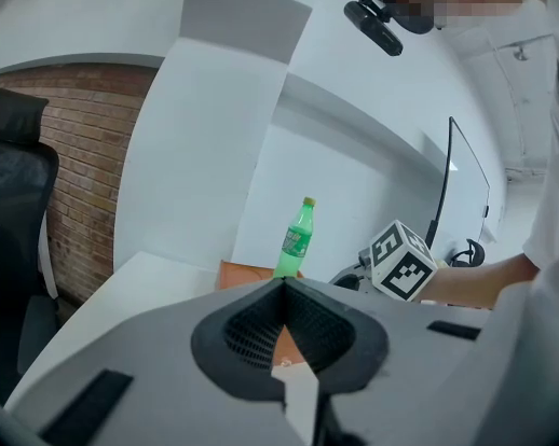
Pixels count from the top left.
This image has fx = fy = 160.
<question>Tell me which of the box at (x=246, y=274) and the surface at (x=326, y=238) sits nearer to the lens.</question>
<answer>box at (x=246, y=274)</answer>
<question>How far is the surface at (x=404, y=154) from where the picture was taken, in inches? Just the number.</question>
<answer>29.5</answer>
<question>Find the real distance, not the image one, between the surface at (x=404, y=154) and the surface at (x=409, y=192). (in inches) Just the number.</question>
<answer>10.8</answer>
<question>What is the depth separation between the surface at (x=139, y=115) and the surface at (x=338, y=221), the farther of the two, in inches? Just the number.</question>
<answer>18.2</answer>
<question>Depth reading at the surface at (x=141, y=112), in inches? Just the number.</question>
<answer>13.2</answer>
